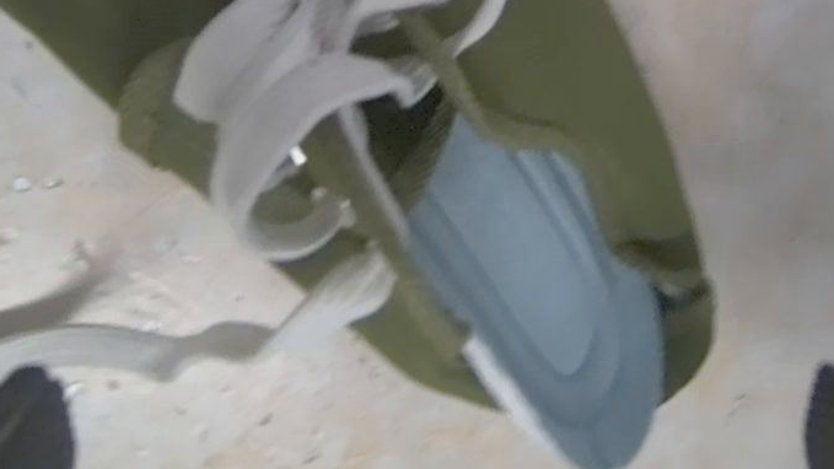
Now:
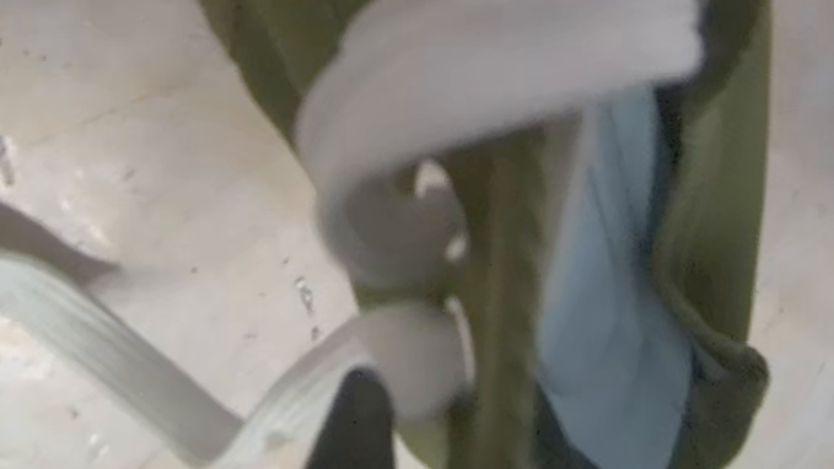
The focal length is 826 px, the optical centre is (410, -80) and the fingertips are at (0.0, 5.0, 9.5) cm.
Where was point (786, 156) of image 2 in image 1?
[751, 97]
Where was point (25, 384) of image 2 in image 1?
[140, 398]
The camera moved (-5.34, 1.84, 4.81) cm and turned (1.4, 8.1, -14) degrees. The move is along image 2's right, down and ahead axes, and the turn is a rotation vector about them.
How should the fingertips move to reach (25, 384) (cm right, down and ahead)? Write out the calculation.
Same point in image 1: (140, 398)
Lens distortion: small, but non-square pixels can throw off triangulation
Depth ≈ 13.7 cm
Right of the camera ≈ -6.4 cm
Down from the camera ≈ 7.2 cm
From the fingertips = (right, down, depth) - fingertips = (-6.4, 7.2, 13.7) - (0.0, 5.0, 9.5) = (-6.4, 2.2, 4.2) cm
Between the fingers? no
